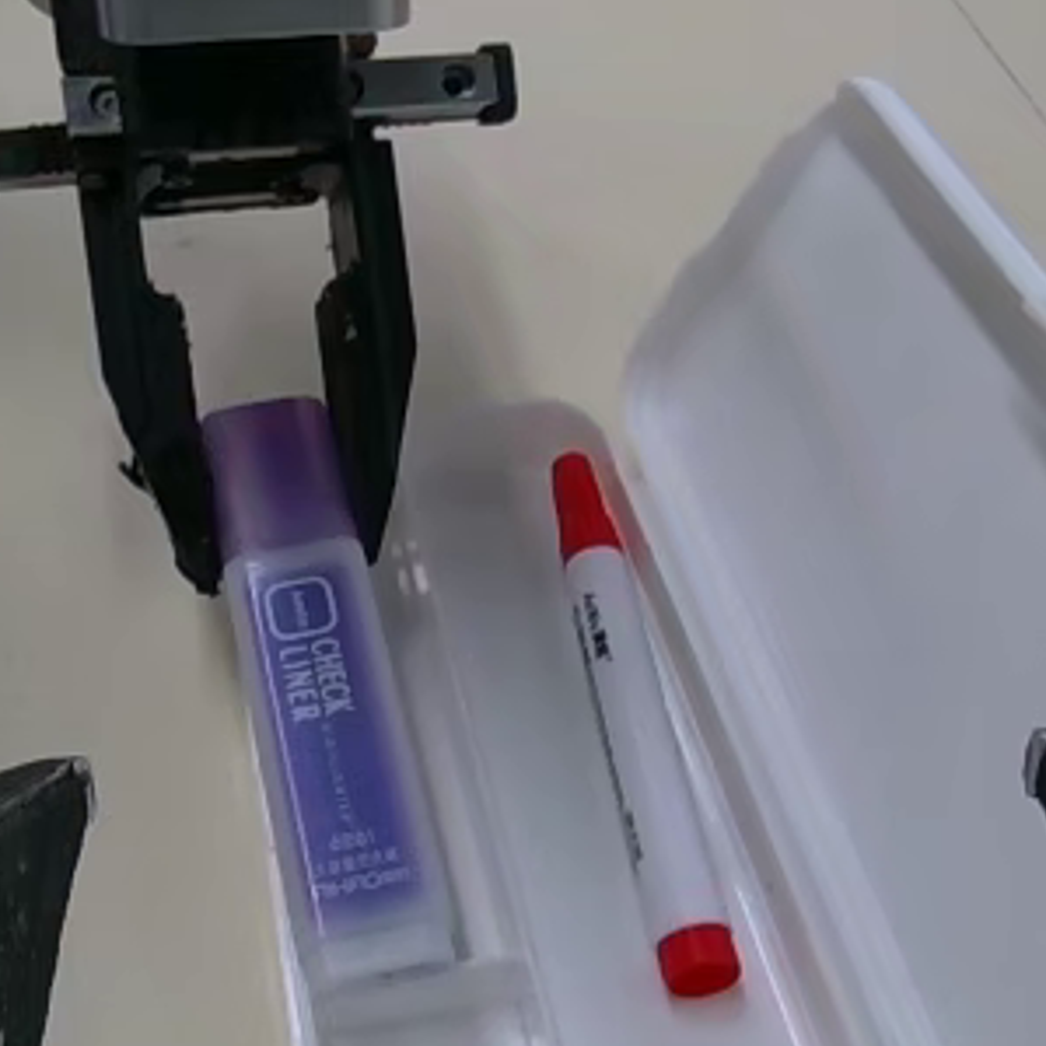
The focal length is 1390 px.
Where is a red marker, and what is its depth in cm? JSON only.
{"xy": [680, 897], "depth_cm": 24.1}
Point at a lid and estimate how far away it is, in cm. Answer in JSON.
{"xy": [935, 536], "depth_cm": 22.5}
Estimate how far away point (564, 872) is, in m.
0.250
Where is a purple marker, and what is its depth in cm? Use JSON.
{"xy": [362, 869], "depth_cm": 22.8}
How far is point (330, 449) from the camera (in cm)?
26.4
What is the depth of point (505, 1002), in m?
0.234
